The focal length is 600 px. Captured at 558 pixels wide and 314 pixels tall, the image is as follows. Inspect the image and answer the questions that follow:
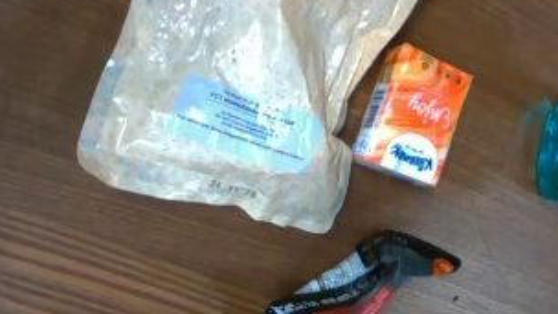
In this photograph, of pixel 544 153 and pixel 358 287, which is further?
pixel 544 153

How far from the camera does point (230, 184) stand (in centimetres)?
32.7

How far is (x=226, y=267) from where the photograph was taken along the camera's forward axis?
347 millimetres

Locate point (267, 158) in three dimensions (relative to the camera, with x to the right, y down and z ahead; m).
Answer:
(-0.006, 0.001, 0.319)

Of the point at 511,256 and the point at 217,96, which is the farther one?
the point at 511,256

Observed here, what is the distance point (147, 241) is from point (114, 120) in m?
0.071

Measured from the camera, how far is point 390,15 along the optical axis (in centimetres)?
34.4

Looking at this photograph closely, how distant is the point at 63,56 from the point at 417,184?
21.1 cm

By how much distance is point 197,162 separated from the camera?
1.035 feet

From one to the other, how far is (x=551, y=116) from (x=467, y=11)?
0.096 metres

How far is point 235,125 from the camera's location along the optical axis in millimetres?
315

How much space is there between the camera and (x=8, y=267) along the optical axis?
0.312 metres

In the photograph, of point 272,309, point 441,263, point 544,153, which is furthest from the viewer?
point 544,153

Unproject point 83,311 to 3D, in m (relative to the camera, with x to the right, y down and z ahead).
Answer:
(-0.103, 0.082, 0.324)

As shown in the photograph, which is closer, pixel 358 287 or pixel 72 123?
pixel 72 123

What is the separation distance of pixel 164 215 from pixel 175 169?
0.032m

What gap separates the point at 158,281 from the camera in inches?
13.21

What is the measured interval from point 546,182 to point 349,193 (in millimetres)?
147

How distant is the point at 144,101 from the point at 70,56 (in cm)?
4.7

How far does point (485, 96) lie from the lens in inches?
15.65

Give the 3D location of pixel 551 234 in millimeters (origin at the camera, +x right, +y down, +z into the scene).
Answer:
(199, 56, 420)

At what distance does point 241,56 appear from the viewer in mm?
316

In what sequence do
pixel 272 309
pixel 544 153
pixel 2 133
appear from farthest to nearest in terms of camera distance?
pixel 544 153 > pixel 272 309 > pixel 2 133
